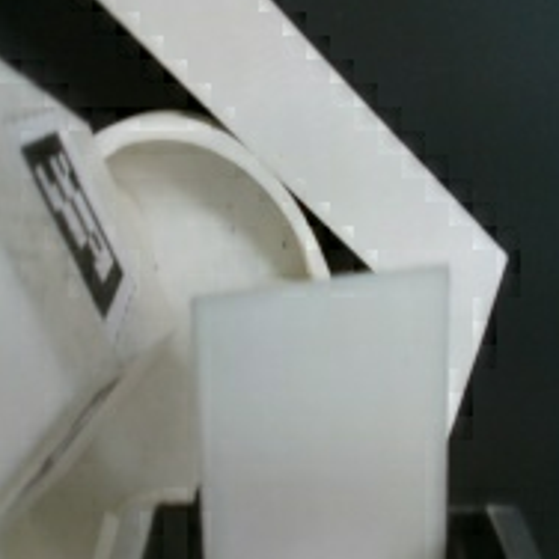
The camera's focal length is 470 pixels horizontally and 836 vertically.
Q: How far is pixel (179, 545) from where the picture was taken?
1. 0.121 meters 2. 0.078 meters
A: 2
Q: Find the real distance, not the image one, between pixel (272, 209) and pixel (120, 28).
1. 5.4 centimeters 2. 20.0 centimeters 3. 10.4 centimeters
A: 1
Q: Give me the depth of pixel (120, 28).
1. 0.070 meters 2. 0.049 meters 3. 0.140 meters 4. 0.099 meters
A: 3
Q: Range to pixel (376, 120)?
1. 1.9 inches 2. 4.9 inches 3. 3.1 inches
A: 2
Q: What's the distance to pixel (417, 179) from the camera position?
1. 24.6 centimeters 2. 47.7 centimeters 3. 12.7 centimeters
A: 3
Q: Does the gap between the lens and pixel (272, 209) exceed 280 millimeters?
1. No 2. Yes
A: 1
